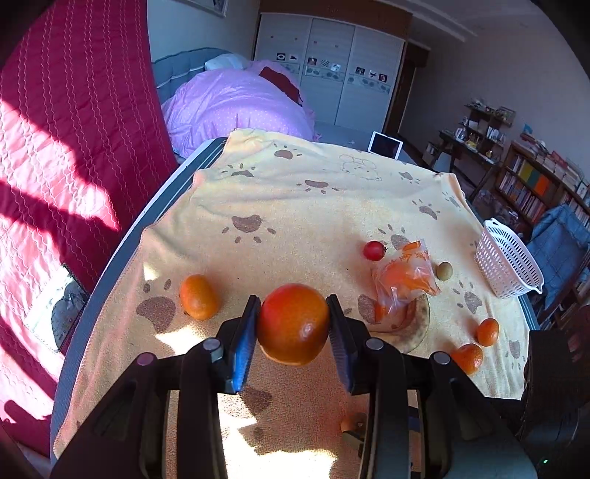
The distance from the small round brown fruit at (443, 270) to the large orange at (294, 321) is 0.291 m.
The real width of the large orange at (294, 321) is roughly 0.034 m.
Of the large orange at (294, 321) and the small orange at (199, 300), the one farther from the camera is the small orange.
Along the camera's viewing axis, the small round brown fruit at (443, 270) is 0.284 m out.
